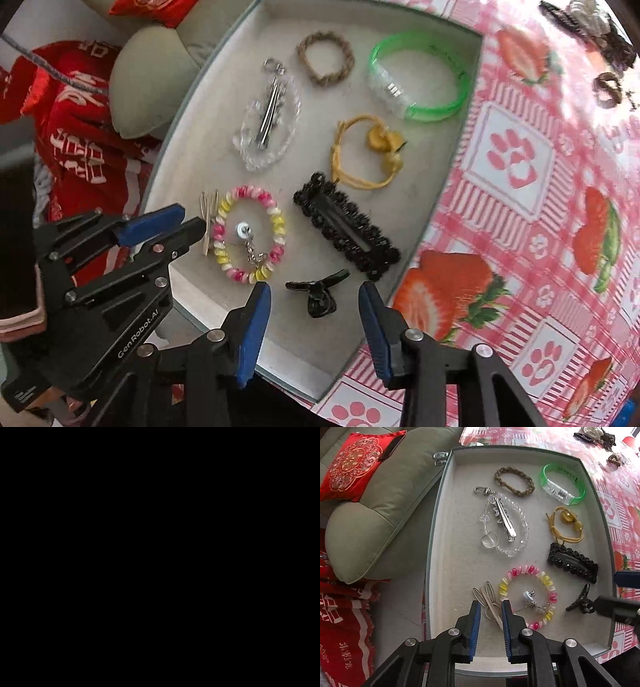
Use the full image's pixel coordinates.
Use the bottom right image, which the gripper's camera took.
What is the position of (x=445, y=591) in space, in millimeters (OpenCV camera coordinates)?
(-39, 39, 156)

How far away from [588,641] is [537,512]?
0.188 meters

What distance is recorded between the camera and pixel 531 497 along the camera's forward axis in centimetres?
17.2

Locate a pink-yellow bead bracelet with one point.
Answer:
(528, 597)

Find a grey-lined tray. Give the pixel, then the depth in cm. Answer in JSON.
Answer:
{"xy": [453, 539], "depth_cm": 17.0}

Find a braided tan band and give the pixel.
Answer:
[514,481]

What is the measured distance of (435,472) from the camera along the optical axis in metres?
0.423

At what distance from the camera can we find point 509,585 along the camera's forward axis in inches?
5.87

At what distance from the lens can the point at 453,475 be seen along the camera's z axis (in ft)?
0.611

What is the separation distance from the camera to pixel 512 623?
8.6cm

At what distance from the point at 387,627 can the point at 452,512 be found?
941 mm

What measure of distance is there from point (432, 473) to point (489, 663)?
1.729 ft

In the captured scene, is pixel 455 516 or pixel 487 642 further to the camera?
pixel 455 516

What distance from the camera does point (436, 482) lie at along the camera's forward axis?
0.464 meters

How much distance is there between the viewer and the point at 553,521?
0.158 meters

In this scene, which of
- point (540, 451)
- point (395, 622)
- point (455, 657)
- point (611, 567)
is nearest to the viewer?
point (455, 657)

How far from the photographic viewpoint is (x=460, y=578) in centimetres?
15.8

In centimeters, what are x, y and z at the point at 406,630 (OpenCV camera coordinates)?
(-46.2, 43.3, 70.4)

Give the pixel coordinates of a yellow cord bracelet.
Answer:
[564, 525]

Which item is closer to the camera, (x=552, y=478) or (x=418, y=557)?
(x=552, y=478)

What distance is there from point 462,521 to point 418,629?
77.6 centimetres

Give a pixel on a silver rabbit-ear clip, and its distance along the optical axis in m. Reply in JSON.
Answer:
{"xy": [489, 602], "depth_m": 0.147}

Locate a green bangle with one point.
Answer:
(563, 483)
